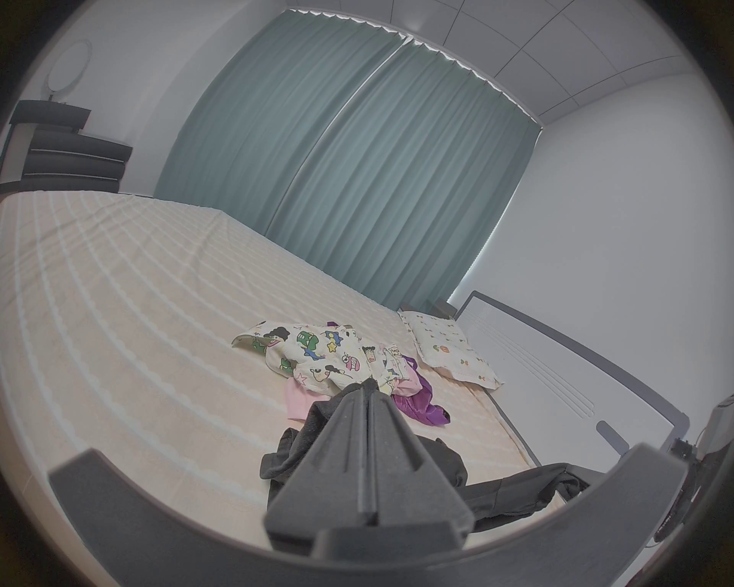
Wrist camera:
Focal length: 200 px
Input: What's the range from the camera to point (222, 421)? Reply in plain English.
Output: It's 0.21 m away.
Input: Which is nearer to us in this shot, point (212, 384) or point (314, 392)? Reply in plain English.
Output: Point (212, 384) is closest.
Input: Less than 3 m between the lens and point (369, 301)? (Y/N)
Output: Y
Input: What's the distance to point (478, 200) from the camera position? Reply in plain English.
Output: It's 1.51 m away.
